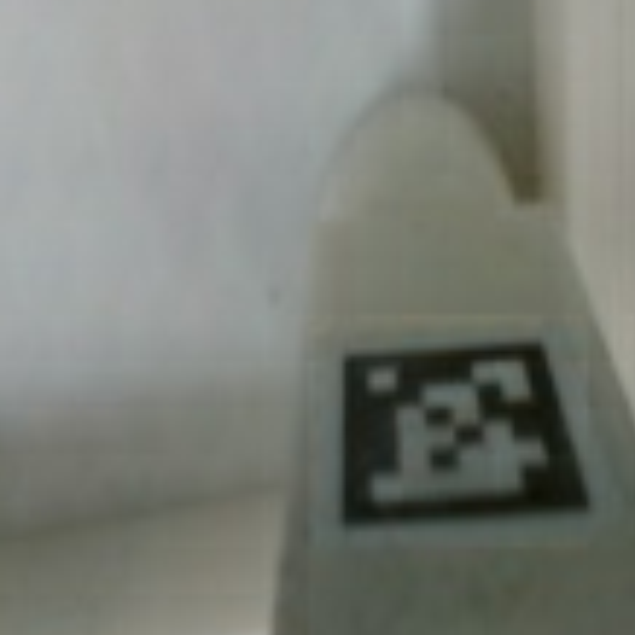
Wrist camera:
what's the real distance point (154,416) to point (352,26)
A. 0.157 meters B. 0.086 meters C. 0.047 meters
C
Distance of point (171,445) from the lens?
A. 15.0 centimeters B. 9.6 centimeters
A
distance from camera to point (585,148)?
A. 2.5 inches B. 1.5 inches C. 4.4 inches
C
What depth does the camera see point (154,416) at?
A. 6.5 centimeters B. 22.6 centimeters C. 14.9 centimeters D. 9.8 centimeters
C
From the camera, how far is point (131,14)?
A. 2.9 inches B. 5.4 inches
B
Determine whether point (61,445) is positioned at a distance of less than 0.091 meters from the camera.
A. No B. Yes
A
